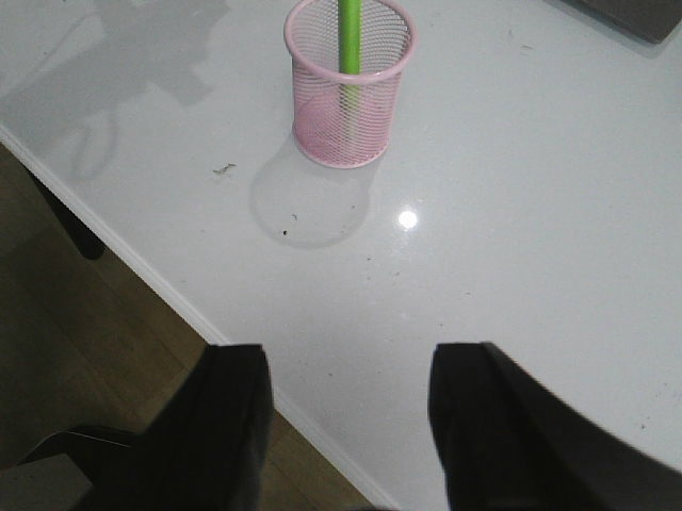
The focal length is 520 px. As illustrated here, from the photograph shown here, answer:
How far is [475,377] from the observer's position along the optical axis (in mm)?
97

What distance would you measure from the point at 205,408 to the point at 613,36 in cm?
56.7

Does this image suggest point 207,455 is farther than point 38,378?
No

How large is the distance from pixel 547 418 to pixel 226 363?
0.06 m

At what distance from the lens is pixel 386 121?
1.306 ft

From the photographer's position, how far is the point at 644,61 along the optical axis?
1.648 feet

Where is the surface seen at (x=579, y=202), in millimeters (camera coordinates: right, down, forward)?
(192, -32, 419)

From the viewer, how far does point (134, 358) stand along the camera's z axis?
1154 mm

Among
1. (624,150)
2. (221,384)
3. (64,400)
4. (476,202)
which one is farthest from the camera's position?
(64,400)

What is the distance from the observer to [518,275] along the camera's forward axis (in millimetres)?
385

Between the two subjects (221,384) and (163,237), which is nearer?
(221,384)

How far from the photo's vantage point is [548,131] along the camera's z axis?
0.45 metres

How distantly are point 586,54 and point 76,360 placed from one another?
43.87 inches

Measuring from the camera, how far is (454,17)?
1.701 ft

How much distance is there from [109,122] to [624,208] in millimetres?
420

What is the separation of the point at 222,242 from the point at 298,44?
0.15 metres

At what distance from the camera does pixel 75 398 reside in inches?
43.55

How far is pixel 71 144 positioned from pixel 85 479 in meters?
0.68

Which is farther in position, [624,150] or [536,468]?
[624,150]

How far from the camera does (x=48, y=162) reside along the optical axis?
409mm

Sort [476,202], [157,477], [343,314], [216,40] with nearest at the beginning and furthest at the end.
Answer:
[157,477] → [343,314] → [476,202] → [216,40]

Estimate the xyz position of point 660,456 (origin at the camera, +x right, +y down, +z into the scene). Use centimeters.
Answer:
(20.0, 13.2, 32.8)

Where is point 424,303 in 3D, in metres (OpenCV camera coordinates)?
(0.061, 0.043, 0.370)
